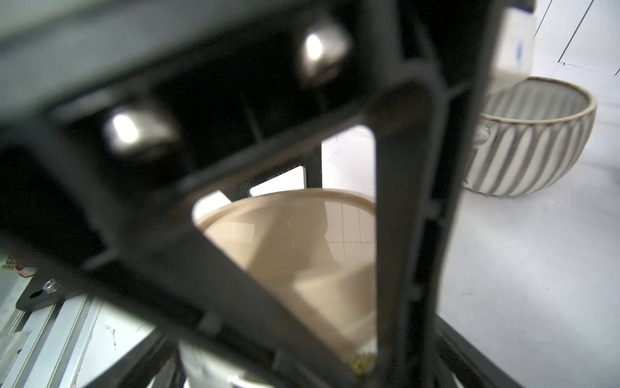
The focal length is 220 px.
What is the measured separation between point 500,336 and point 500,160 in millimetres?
120

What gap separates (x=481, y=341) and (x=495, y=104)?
8.25 inches

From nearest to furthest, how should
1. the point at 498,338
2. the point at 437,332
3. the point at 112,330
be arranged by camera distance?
1. the point at 437,332
2. the point at 498,338
3. the point at 112,330

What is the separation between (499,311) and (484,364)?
12.2cm

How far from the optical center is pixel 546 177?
0.568 feet

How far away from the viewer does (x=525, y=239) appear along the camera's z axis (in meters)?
0.179

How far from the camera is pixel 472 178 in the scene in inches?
7.71

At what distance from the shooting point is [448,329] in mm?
78

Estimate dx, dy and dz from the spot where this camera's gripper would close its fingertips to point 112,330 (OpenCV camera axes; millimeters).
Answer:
(-158, 55, 85)

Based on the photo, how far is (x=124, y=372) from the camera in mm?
61

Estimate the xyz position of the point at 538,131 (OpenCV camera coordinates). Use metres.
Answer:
(0.172, -0.042, 0.157)

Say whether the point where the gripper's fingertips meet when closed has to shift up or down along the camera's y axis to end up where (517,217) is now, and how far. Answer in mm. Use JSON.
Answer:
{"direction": "up", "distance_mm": 31}

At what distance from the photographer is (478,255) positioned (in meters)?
0.176

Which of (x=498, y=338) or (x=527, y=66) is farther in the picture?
(x=498, y=338)

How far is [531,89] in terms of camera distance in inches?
7.94

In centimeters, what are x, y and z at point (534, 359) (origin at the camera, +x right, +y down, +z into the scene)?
(13.9, 9.2, 12.9)

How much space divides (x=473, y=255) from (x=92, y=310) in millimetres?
336

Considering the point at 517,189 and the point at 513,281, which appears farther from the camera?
the point at 517,189

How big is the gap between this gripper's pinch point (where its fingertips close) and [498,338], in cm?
13.7

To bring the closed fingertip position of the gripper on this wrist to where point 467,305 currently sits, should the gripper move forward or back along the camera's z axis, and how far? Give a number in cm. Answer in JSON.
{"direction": "forward", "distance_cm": 5.8}

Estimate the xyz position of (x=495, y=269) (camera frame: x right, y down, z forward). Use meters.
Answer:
(0.150, 0.054, 0.167)

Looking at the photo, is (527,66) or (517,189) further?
(517,189)

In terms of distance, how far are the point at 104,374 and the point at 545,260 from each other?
0.264 metres

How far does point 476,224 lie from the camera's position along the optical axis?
19.5 centimetres

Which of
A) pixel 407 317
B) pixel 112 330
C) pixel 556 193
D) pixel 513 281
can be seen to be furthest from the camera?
pixel 556 193

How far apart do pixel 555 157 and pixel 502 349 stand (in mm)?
136

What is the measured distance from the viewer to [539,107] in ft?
0.657
